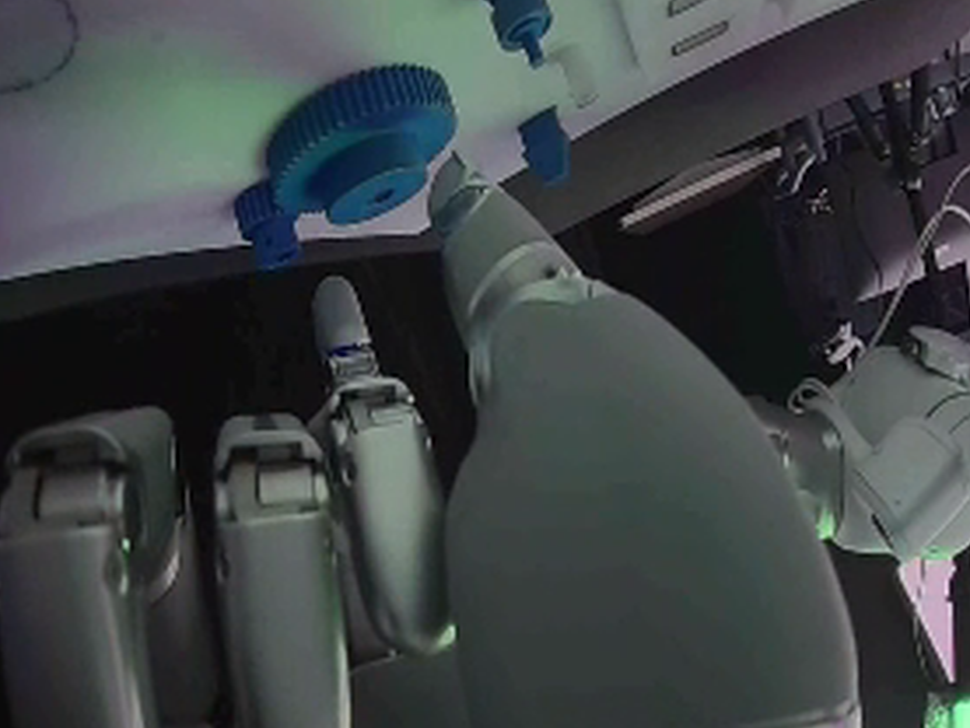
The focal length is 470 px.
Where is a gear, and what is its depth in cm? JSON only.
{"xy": [365, 159], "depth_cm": 12.7}
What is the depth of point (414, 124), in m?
0.131
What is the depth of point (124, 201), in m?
0.109
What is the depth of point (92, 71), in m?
0.065
